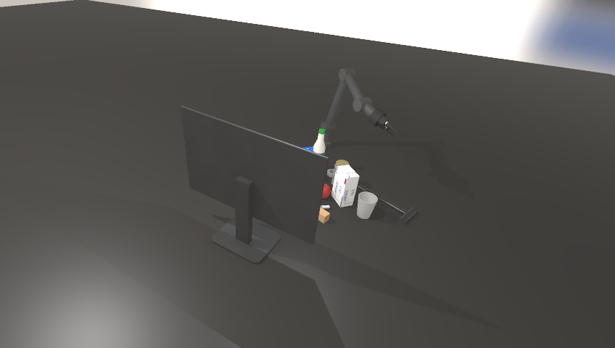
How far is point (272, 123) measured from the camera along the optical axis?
206.7 centimetres

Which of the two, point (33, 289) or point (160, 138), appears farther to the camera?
point (160, 138)

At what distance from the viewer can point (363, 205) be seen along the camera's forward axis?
51.66 inches

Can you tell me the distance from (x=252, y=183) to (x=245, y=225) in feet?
0.57

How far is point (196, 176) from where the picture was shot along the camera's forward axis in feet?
3.77

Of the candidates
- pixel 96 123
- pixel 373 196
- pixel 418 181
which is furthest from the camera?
pixel 96 123

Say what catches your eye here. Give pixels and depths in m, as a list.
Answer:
- monitor (254, 183): 1.022 m
- box (344, 185): 1.344 m
- cup (365, 207): 1.315 m

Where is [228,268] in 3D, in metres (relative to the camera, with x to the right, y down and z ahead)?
(-0.269, 0.321, 1.061)

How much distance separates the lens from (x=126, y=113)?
194.8 cm

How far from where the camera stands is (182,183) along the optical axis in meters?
1.43

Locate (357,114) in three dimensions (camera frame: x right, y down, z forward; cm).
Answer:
(37.6, -44.7, 236.8)

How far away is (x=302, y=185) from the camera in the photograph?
92.9 centimetres

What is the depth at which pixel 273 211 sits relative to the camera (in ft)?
3.41

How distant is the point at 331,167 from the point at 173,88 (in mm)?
1494

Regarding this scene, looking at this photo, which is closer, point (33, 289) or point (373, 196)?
point (33, 289)

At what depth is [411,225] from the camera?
4.465 feet

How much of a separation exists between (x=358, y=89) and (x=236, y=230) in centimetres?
84.7

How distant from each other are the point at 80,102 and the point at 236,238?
1615 millimetres
